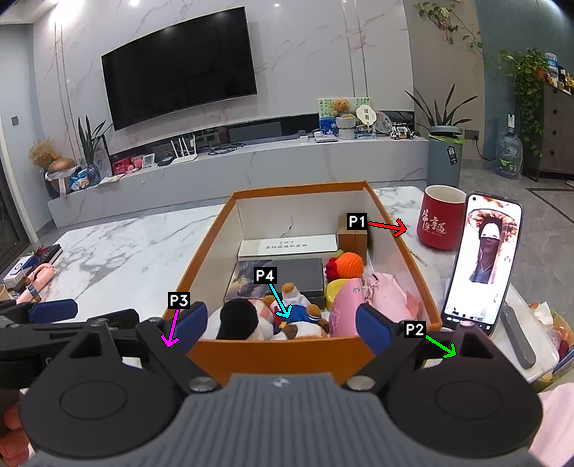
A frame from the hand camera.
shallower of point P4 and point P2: point P2
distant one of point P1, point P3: point P1
